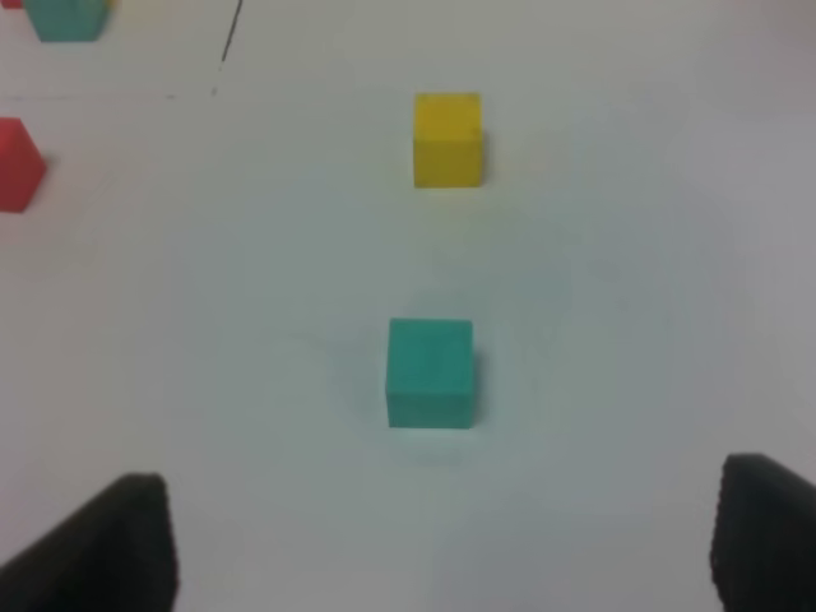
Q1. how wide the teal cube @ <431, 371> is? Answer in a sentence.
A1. Width-wise, the teal cube @ <431, 371> comes in at 4.1 cm.

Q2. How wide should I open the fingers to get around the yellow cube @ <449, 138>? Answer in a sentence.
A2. The breadth of the yellow cube @ <449, 138> is about 3.9 cm.

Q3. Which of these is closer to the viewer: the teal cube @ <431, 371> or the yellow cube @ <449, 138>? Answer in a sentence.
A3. Between the yellow cube @ <449, 138> and the teal cube @ <431, 371>, the nearer to the camera turns out to be the teal cube.

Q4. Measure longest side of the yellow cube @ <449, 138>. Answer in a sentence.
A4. The object referred to as the yellow cube @ <449, 138> is roughly 5.5 cm long.

